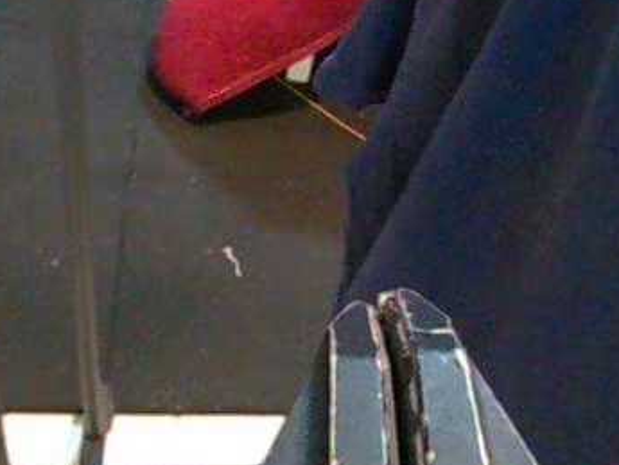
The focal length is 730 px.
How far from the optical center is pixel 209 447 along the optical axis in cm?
89.5

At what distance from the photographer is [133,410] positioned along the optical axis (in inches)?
35.63

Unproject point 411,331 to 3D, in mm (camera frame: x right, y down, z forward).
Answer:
(13, 12, 89)

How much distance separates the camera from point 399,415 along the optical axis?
82 mm

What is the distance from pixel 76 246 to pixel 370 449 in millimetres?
653

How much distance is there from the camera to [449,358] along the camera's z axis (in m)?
0.086

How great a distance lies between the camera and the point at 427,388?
8.1 centimetres

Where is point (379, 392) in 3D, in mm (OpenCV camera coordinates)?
(8, 18, 82)

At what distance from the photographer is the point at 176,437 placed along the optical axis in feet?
2.939

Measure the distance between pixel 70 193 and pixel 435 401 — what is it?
0.623 m

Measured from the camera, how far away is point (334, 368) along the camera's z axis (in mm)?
84

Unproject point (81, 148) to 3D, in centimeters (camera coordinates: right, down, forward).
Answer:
(-19.6, -7.3, 63.4)

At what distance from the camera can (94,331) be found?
2.502 ft

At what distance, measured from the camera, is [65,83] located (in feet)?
1.957
